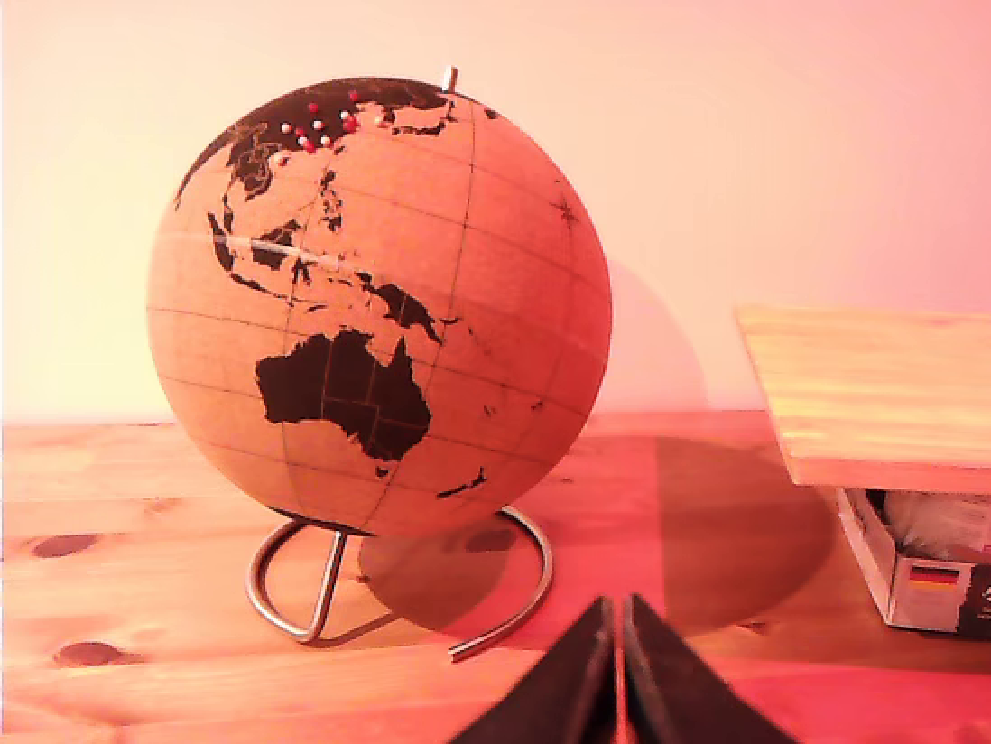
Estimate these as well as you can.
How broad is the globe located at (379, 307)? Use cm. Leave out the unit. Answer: 21.9
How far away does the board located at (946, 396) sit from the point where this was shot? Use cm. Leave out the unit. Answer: 48.5
